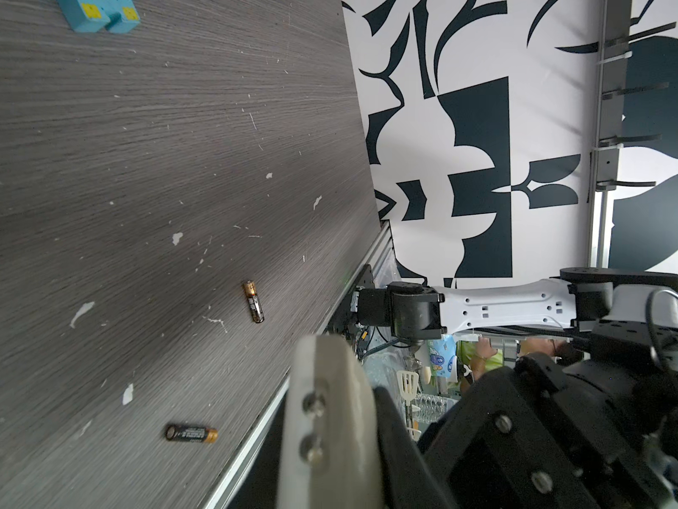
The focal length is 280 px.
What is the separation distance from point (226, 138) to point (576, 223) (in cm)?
70.7

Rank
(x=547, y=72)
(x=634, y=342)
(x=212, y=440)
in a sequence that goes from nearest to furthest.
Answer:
(x=634, y=342), (x=212, y=440), (x=547, y=72)

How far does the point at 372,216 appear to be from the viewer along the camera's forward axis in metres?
0.66

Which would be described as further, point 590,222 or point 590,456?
point 590,222

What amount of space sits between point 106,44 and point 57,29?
26mm

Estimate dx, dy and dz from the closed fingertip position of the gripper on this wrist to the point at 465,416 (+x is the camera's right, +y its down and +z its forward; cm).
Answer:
(6.1, 2.2, 3.9)

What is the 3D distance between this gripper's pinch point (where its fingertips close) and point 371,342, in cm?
51.2

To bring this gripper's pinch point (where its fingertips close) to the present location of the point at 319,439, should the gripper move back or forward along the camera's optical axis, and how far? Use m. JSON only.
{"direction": "back", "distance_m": 0.034}

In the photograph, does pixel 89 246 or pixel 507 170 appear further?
pixel 507 170

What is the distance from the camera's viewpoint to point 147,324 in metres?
0.20

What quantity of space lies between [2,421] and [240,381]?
160 millimetres

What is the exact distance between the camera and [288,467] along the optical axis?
0.197 feet

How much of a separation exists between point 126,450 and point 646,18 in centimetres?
84.7

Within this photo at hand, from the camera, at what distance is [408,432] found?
7.9cm

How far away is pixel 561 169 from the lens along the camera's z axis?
1.921 ft

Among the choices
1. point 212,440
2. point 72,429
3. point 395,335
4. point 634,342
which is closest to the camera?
point 72,429

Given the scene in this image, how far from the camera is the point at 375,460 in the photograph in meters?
0.07

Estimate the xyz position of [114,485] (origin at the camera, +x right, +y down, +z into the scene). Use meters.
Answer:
(-0.143, 0.136, 0.183)

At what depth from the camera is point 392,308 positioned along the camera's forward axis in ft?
1.55

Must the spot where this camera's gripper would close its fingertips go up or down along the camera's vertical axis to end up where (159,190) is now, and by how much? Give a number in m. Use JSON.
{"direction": "up", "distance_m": 0.093}

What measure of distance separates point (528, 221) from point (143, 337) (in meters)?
0.73

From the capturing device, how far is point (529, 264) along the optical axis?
684mm

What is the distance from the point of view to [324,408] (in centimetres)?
6.5

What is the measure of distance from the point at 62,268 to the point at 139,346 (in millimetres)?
66

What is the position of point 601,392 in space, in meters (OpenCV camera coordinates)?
(0.154, 0.076, 0.173)

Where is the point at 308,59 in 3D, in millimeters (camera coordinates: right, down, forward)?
(-47, -279, 423)

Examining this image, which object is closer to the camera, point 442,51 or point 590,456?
point 590,456
